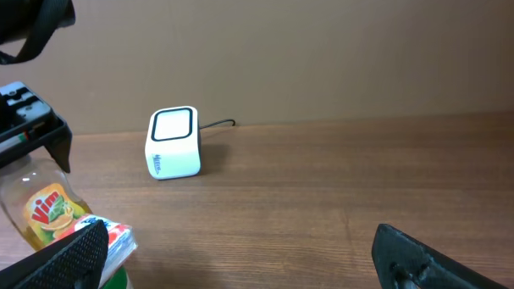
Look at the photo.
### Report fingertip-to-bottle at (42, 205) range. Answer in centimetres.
27.2 cm

